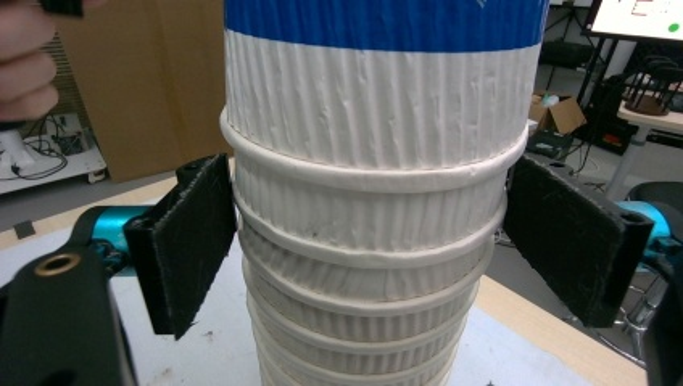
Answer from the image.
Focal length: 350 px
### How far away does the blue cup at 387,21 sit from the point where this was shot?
About 5.2 cm.

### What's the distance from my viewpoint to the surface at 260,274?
8.6 cm, roughly.

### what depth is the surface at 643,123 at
Close to 100.5 cm.

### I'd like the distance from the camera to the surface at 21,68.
Close to 17.3 cm.

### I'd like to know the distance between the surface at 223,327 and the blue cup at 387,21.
38.8 cm or so.

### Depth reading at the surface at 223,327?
Roughly 37.4 cm from the viewpoint.

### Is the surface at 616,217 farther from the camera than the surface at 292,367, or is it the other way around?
It would be the surface at 292,367.

